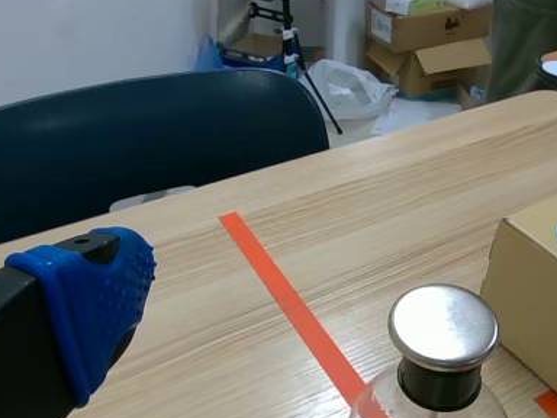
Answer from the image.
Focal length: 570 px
Input: Guess how far the spot at (383, 92) is from the lens.
Output: 88.9 in
Input: Guess how far the spot at (67, 402) is from the lens.
Output: 3.6 in
Input: Guess how far the spot at (77, 119) is from the lens.
Output: 24.8 in
Input: Guess how far the spot at (74, 394) is from the lens.
Output: 3.6 in
Input: Guess how far the spot at (63, 125) is from the lens.
Output: 24.5 in
